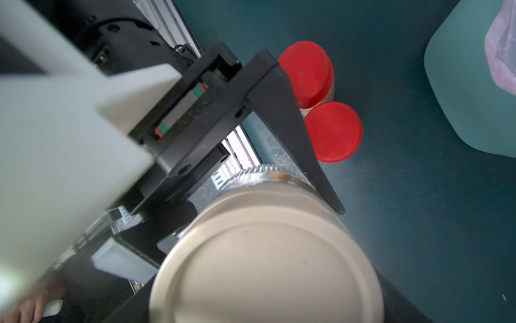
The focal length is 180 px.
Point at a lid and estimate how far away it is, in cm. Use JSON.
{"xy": [332, 121], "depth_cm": 20.5}
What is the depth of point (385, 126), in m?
0.298
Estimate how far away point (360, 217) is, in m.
0.321
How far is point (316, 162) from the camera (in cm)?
8.9
